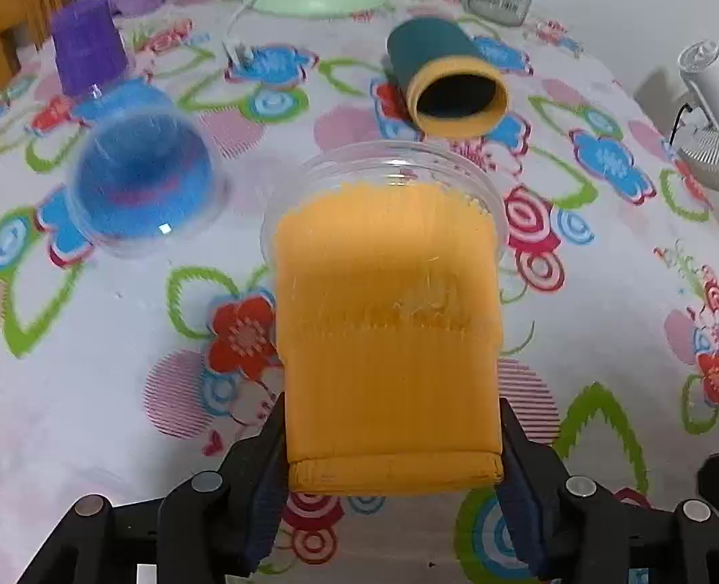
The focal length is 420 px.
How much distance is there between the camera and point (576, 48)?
1.363 feet

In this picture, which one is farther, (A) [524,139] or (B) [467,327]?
(A) [524,139]

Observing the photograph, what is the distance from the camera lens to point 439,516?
0.466ft

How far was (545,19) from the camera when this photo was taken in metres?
0.46

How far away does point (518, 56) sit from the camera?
36.0 cm

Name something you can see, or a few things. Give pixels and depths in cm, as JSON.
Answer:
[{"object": "orange cup", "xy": [392, 337], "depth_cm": 8.4}, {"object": "blue cup", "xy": [141, 176], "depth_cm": 21.0}, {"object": "floral tablecloth", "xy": [48, 365], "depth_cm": 15.7}]

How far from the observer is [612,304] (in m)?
0.20

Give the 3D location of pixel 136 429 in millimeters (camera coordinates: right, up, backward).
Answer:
(-94, -57, -149)

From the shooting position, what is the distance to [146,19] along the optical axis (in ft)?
1.18

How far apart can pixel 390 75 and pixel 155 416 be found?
0.959ft

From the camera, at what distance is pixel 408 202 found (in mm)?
93

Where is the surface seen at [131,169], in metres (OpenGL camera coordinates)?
(-0.132, 0.070, -0.206)

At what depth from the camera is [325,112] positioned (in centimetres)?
26.4

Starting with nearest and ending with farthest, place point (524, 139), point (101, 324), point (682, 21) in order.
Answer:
point (101, 324)
point (524, 139)
point (682, 21)

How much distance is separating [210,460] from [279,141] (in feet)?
0.62

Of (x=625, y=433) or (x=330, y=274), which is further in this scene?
(x=625, y=433)

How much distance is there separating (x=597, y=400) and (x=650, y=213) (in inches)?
6.71

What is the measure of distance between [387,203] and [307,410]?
0.161ft
